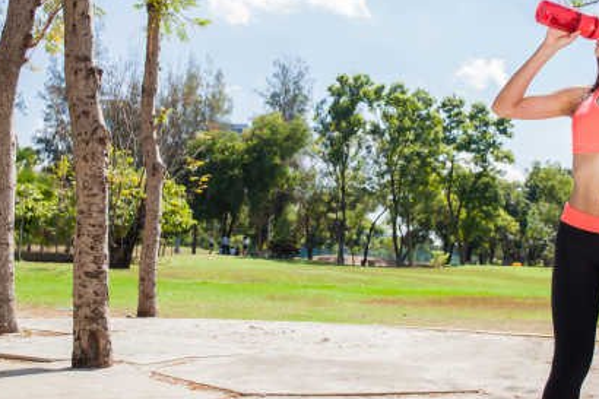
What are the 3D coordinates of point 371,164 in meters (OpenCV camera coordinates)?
(5.35, -2.56, 46.49)

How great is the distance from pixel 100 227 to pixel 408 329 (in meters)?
4.83

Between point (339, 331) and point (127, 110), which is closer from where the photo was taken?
point (339, 331)

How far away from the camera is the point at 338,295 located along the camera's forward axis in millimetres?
16563

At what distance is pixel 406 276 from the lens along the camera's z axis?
2802cm

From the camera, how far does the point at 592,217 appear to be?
2244 millimetres

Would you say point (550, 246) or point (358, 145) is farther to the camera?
point (550, 246)

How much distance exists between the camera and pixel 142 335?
700 cm

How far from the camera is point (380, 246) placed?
7082cm

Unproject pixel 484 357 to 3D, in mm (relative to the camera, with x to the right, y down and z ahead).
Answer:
(1778, 1513, 6029)

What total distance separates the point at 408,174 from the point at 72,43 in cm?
4067

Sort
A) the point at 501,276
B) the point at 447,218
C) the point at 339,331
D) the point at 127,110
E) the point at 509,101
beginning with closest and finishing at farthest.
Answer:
the point at 509,101 < the point at 339,331 < the point at 127,110 < the point at 501,276 < the point at 447,218

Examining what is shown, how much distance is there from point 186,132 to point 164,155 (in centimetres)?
394

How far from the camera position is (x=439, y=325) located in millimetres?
10071

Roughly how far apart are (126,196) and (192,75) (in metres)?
18.3

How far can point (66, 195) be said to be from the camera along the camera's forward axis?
78.4ft

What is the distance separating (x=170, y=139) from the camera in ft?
96.0

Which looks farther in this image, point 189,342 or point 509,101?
point 189,342

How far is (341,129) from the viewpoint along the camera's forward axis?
1725 inches

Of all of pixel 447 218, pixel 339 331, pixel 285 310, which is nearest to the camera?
pixel 339 331

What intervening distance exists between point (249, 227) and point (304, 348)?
49382 mm

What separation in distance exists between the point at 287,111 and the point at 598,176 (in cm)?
4877

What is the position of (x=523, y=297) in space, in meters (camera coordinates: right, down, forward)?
(6.66, 2.90, 18.52)
